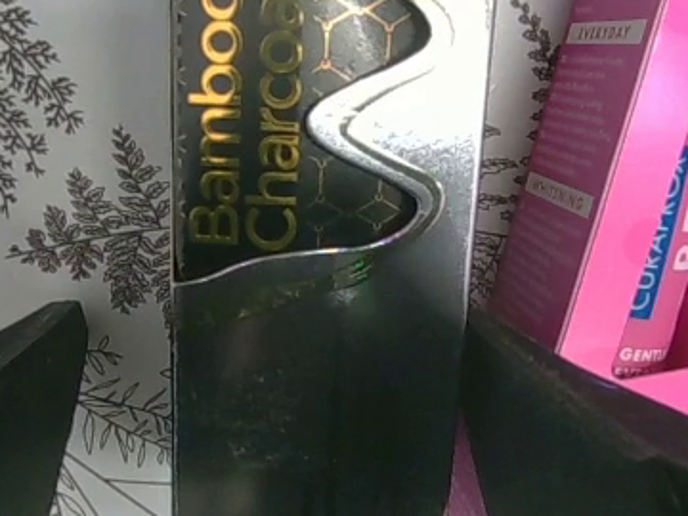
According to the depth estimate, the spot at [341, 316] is 113mm from the camera.
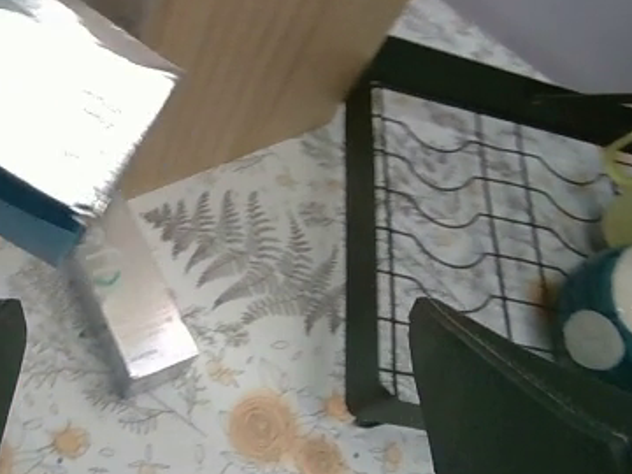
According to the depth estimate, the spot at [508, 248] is 556mm from the camera.
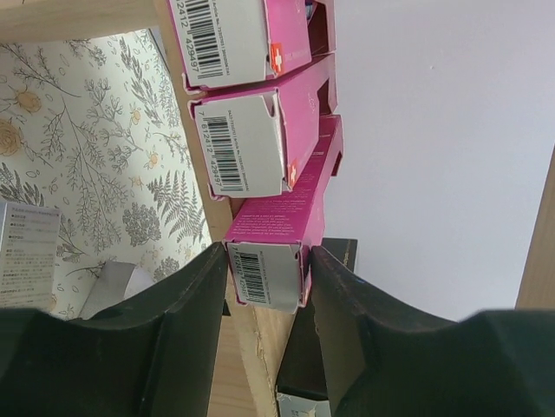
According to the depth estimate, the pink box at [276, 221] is 139mm from the camera.
